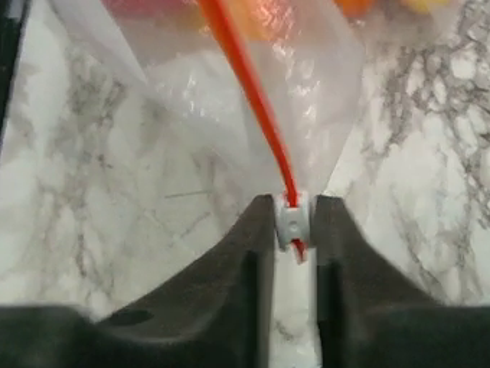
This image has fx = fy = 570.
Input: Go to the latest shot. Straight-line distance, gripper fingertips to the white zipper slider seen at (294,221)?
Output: about 0.009 meters
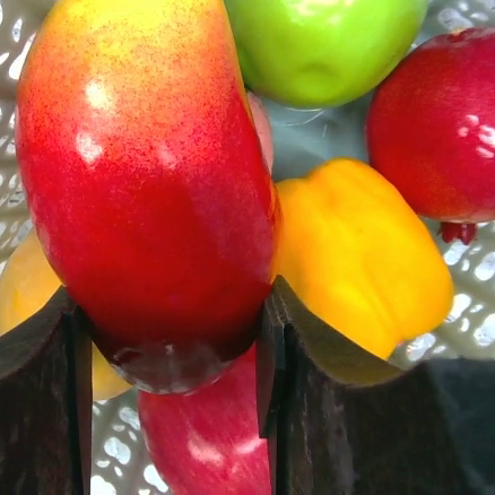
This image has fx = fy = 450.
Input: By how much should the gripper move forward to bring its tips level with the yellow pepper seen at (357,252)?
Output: about 0.013 meters
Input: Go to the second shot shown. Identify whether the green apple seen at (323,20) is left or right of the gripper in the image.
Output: right
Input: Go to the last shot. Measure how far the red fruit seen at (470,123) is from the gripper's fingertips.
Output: about 0.113 meters
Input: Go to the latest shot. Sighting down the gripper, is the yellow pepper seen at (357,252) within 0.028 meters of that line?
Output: no
